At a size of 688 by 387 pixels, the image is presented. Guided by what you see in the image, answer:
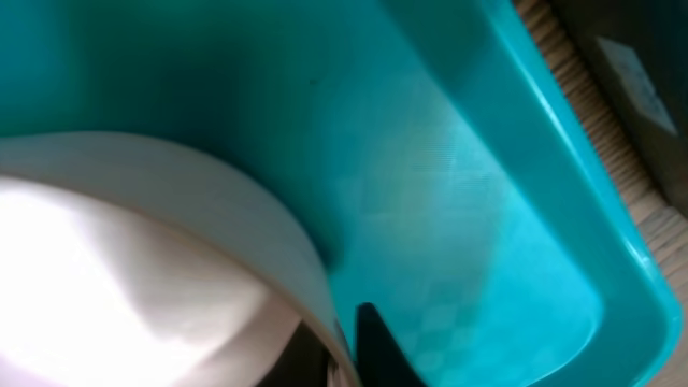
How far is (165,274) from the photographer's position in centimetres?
10.5

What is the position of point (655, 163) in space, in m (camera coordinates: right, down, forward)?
(0.090, -0.009, 0.100)

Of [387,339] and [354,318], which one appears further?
[354,318]

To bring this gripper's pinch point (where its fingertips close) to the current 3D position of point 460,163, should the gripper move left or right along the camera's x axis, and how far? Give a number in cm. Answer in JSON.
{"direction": "right", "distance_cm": 3.3}

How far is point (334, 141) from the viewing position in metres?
0.090

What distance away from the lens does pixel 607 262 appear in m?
0.110

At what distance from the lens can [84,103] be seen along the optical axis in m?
0.080

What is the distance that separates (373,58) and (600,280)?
11.0cm

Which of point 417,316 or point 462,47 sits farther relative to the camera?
point 417,316

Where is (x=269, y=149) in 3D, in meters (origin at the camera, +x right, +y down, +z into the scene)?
(-0.020, -0.012, 0.090)

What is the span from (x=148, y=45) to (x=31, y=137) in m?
0.038

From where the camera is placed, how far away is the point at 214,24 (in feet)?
0.242

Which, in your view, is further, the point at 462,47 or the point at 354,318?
the point at 354,318

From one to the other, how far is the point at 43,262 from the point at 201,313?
47 millimetres

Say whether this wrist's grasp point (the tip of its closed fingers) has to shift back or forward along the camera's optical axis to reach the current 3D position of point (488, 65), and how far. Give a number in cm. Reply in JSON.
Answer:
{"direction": "back", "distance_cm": 1.8}

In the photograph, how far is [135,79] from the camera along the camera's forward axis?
3.10 inches

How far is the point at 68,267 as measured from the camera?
10.1cm

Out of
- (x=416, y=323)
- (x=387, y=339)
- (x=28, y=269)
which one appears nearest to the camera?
(x=387, y=339)

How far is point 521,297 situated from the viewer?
126 mm

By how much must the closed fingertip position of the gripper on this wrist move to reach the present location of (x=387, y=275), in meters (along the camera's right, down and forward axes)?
(0.015, -0.007, 0.020)

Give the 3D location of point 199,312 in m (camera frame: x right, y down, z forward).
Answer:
(-0.048, 0.038, 0.113)

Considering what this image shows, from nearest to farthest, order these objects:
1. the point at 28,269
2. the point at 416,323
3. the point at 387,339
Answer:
the point at 387,339 < the point at 28,269 < the point at 416,323

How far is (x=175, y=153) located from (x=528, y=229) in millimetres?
105

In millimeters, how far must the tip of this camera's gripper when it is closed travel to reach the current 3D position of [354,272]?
20

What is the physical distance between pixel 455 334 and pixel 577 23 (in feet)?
0.354

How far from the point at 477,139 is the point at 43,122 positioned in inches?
4.23

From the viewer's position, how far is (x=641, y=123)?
89 mm
